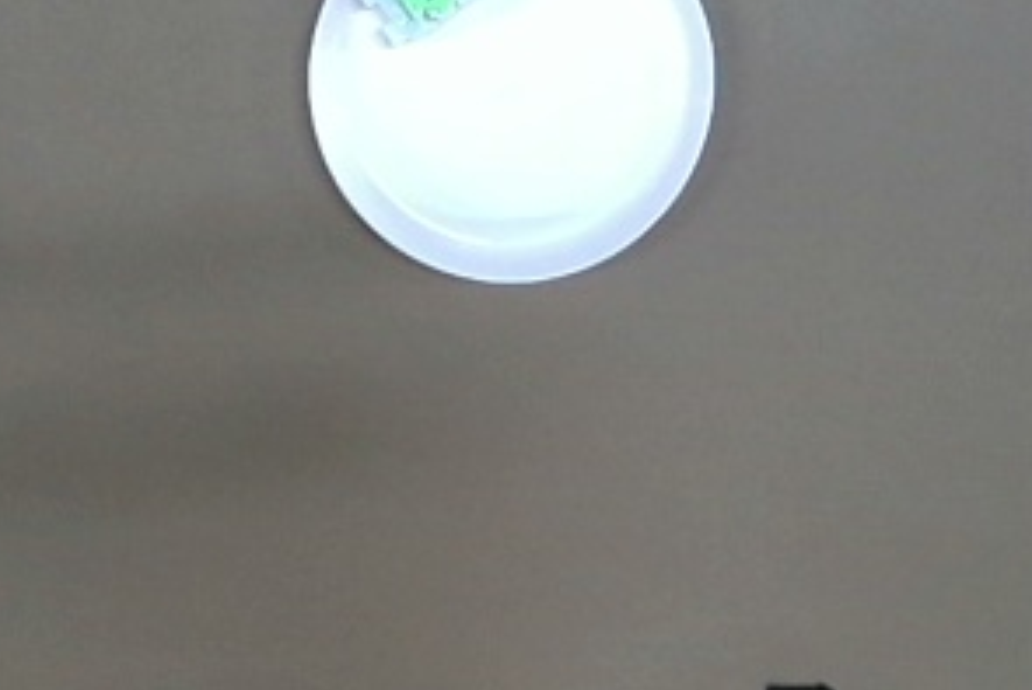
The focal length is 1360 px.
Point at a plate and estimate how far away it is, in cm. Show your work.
Position in the image: (512, 145)
Endpoints: (309, 80), (711, 80)
Apparent size = 711 - 309 = 402 px
Physical size ≈ 18.5 cm
Depth = focal length × physical size / apparent size = 1360 × 18.5 / 402 = 62.6 cm
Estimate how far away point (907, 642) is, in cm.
67.2
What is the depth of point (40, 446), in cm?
66.3
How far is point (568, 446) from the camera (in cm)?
66.0
